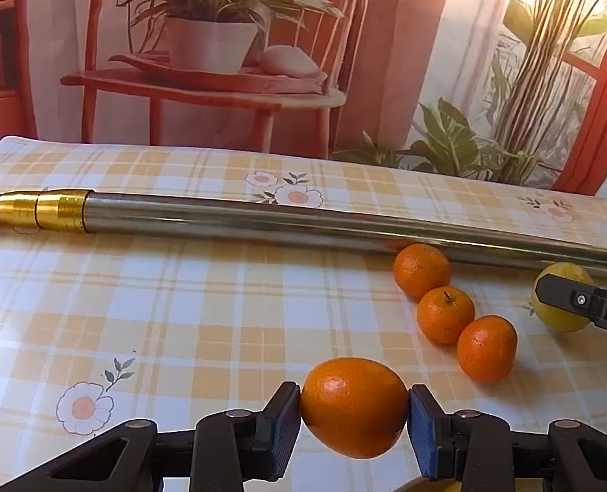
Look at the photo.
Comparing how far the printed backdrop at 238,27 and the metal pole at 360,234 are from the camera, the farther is the printed backdrop.
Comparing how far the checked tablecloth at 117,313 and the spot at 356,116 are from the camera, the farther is the spot at 356,116.
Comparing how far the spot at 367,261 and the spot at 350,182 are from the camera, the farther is the spot at 350,182.
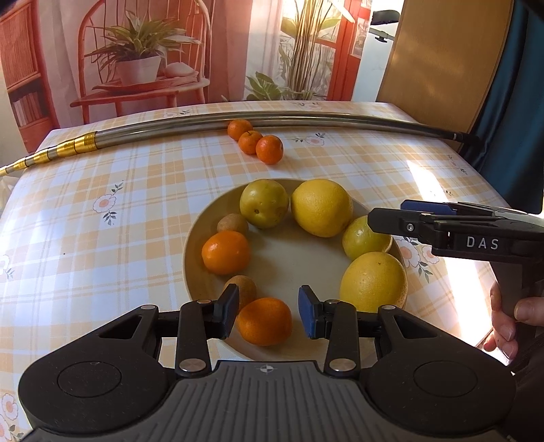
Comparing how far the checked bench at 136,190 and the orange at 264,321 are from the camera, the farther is the checked bench.
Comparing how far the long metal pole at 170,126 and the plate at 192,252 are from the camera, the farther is the long metal pole.
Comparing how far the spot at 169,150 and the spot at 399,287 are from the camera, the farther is the spot at 169,150.
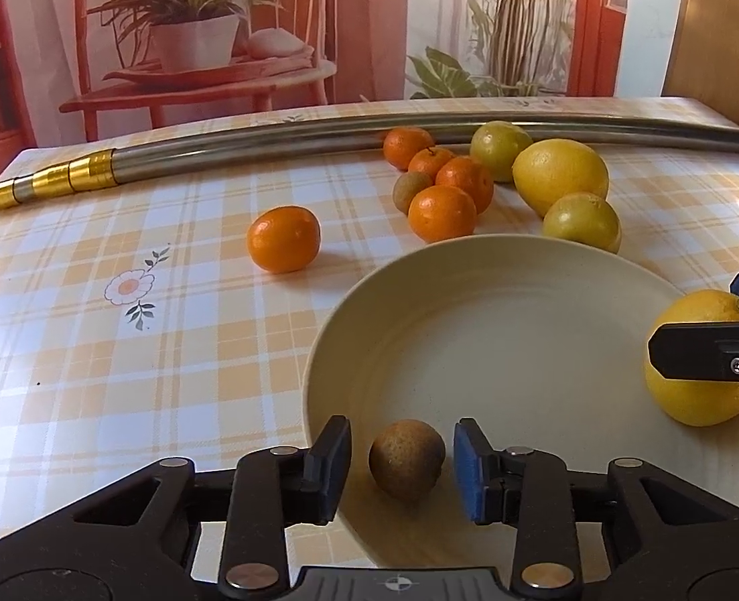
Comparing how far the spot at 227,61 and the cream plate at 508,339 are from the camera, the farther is the spot at 227,61.
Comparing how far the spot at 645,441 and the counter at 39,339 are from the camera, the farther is the counter at 39,339.
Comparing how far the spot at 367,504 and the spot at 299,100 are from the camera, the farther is the spot at 299,100.
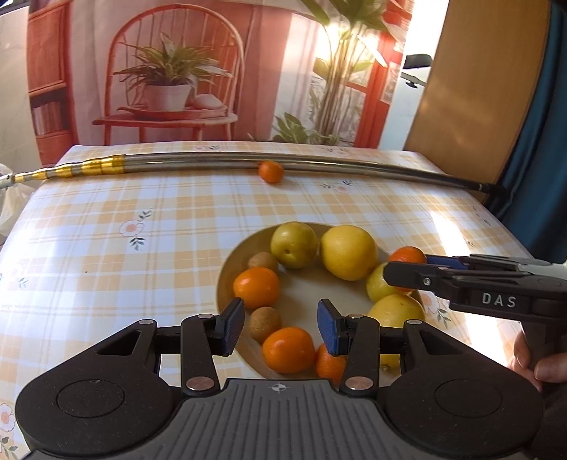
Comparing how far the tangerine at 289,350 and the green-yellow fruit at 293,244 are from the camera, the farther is the green-yellow fruit.
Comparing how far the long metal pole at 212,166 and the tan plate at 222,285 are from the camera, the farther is the long metal pole.
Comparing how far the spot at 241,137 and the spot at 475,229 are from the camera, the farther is the spot at 241,137.
